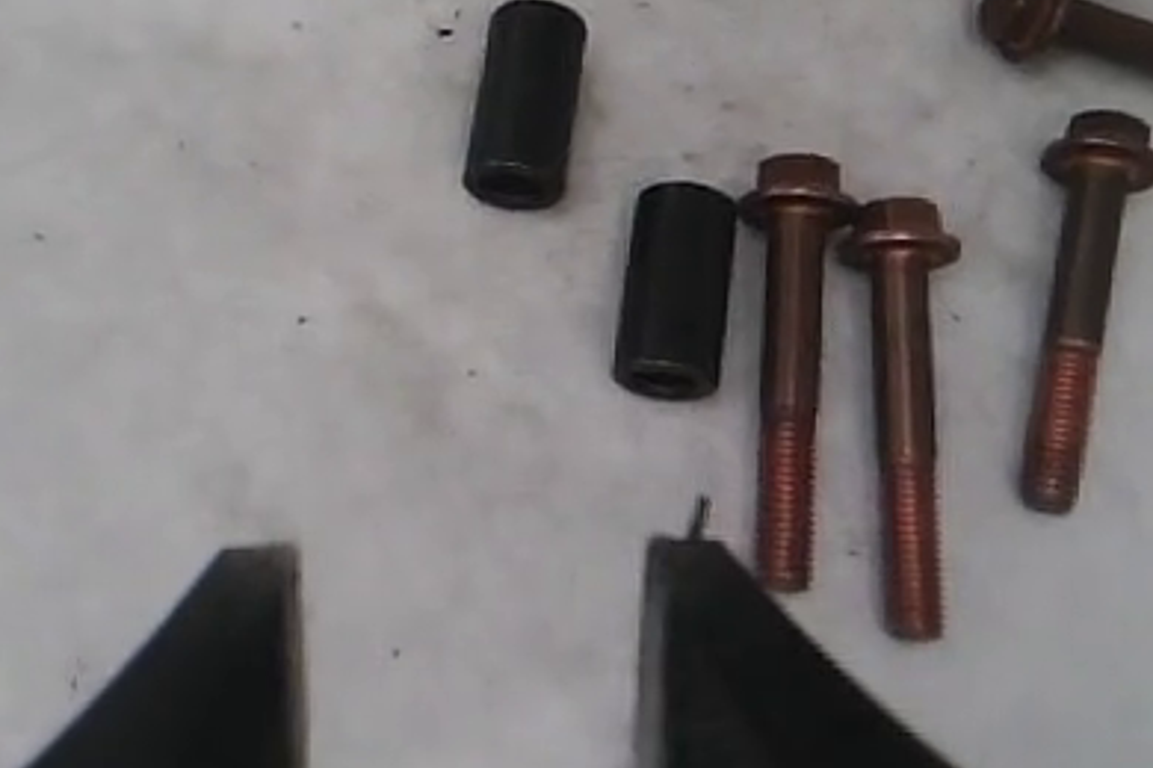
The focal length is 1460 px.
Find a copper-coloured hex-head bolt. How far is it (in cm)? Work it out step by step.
Location: (900, 240)
Edge pixels: (901, 199), (901, 636)
Size in the image = 636 - 199 = 437 px
Real size ≈ 7.2 cm
Depth = focal length * real size / size in the image = 1460 * 7.2 / 437 = 24.1 cm
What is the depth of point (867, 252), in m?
0.251
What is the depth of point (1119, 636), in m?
0.240
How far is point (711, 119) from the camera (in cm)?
26.5
